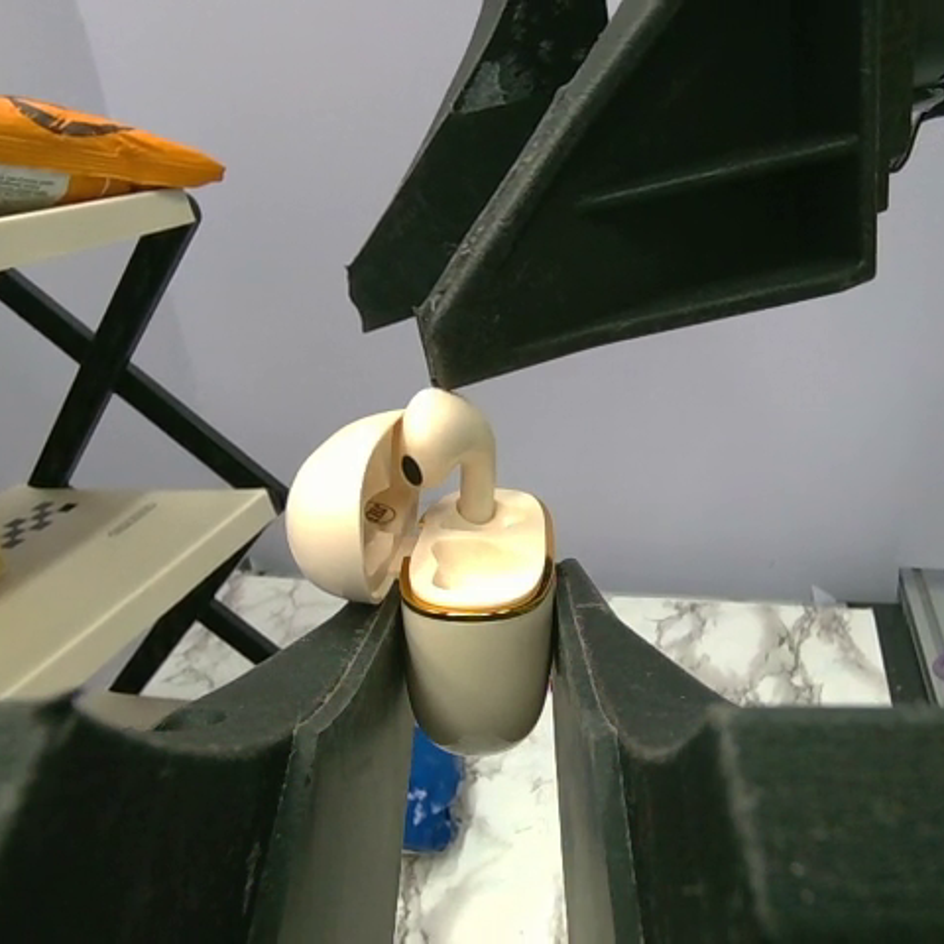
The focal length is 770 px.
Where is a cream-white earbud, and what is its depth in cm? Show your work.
Pixel: (445, 431)
Edges: (404, 456), (494, 456)
Span in the image = 494 - 404 = 90 px
True span ≈ 1.5 cm
Depth = focal length * true span / span in the image = 770 * 1.5 / 90 = 12.8 cm
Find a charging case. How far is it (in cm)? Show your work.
Pixel: (476, 581)
Edges: (340, 432), (544, 697)
Span in the image = sqrt((544 - 340)^2 + (697 - 432)^2) = 334 px
True span ≈ 5.0 cm
Depth = focal length * true span / span in the image = 770 * 5.0 / 334 = 11.5 cm
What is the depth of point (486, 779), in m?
0.58
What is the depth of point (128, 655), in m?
0.71
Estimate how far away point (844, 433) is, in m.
0.70
